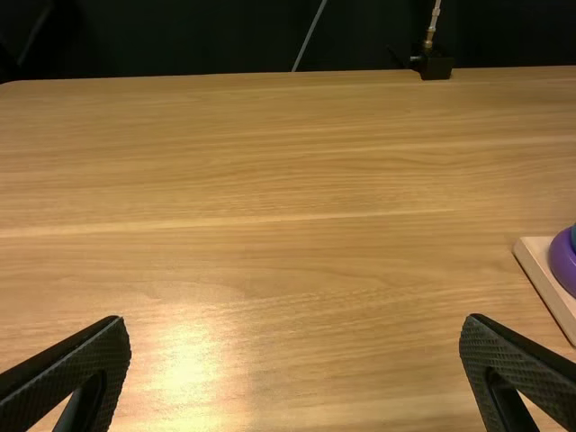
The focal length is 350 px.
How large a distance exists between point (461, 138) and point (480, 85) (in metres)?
0.179

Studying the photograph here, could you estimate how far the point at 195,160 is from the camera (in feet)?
1.257

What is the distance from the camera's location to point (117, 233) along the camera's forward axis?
30.0 centimetres

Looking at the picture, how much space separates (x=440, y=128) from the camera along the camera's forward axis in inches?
17.19

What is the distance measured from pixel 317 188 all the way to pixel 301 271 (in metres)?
0.105

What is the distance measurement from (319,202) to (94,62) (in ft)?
1.591

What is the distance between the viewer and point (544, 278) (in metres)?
0.245

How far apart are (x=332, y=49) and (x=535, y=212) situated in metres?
0.419

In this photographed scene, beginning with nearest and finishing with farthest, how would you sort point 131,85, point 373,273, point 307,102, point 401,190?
point 373,273
point 401,190
point 307,102
point 131,85

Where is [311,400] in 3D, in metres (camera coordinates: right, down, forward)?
(0.012, 0.106, 0.200)

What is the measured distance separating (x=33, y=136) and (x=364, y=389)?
461 mm

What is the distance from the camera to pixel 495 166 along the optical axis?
376mm

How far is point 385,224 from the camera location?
0.309m

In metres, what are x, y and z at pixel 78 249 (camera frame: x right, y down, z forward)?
(-0.174, 0.029, 0.286)

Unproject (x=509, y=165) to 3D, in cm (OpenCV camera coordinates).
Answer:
(23.6, -5.3, 37.7)

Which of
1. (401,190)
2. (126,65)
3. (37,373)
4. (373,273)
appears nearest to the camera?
(37,373)

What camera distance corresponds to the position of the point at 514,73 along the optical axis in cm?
57.4

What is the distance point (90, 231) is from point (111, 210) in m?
0.029

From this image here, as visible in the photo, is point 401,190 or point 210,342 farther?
point 401,190

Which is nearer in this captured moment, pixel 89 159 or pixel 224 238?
pixel 224 238

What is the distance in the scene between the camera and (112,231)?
0.302 metres

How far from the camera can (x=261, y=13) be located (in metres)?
0.551

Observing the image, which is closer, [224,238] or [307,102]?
[224,238]
